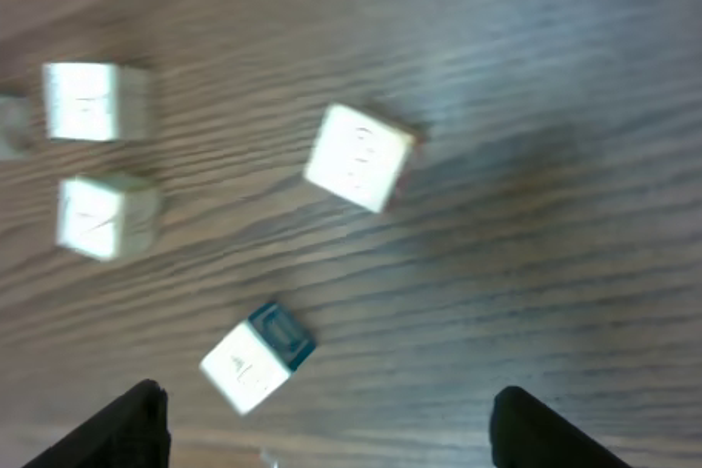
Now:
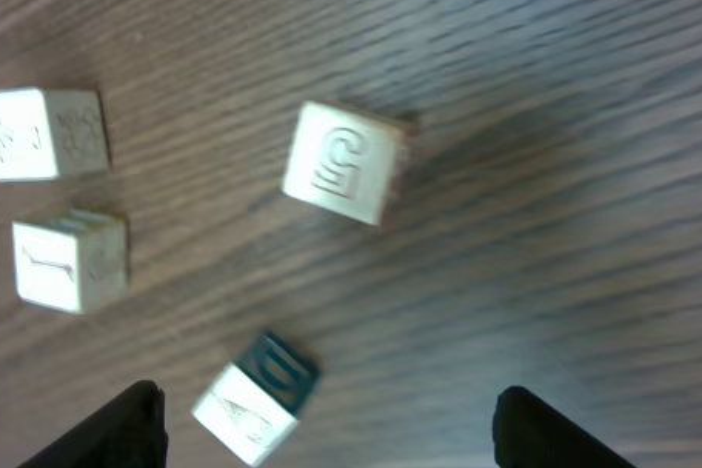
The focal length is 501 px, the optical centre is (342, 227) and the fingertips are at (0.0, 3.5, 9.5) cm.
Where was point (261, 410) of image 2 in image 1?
[261, 367]
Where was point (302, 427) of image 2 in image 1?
[292, 389]
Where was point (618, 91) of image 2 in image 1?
[601, 127]
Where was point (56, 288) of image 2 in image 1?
[95, 239]
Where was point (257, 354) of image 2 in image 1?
[263, 319]
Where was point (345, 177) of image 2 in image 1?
[359, 171]
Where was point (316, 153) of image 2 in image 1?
[336, 147]
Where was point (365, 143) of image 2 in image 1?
[380, 144]
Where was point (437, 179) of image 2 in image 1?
[437, 183]
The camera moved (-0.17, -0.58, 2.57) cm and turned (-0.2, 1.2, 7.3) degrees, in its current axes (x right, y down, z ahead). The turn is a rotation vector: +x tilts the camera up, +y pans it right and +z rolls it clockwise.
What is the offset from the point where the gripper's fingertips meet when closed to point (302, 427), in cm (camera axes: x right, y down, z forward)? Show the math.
In image 1: (292, 389)
Lens distortion: small
With the camera's turn undone = (292, 389) rotated by (0.2, -1.2, -7.3) degrees = (302, 393)
Parallax in y = 393 - 427 = -34 px
Pixels from centre = 393 - 227 = 166 px
Depth = (focal length * move down - pixels from centre * move ahead) / parallax = (501 * (-0.58) - 166 * 2.57) / (-34) = (-290.58 - 426.62) / (-34) = -717.2 / (-34) = 21.1 cm
Right of the camera = (x - centre x) * depth / focal length = (302 - 342) * 21.1 / 501 = -1.7 cm
Down from the camera = (y - centre y) * depth / focal length = (427 - 227) * 21.1 / 501 = 8.4 cm
From the fingertips = (right, down, depth) - fingertips = (-1.7, 8.4, 21.1) - (0.0, 3.5, 9.5) = (-1.7, 4.9, 11.6) cm
Between the fingers? no
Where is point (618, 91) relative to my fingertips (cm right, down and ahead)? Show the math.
In image 1: (601, 127)
Lens distortion: small
With the camera's turn undone = (601, 127) rotated by (0.2, -1.2, -7.3) degrees = (573, 95)
Parallax in x = 573 - 618 = -45 px
Pixels from centre = 573 - 342 = 231 px
Depth = (focal length * move right - pixels from centre * move ahead) / parallax = (501 * (-0.17) - 231 * 2.57) / (-45) = (-85.17 - 593.67) / (-45) = -678.84 / (-45) = 15.1 cm
Right of the camera = (x - centre x) * depth / focal length = (618 - 342) * 15.1 / 501 = 8.3 cm
Down from the camera = (y - centre y) * depth / focal length = (91 - 227) * 15.1 / 501 = -4.1 cm
From the fingertips = (right, down, depth) - fingertips = (8.3, -4.1, 15.1) - (0.0, 3.5, 9.5) = (8.3, -7.6, 5.6) cm
Between the fingers? no
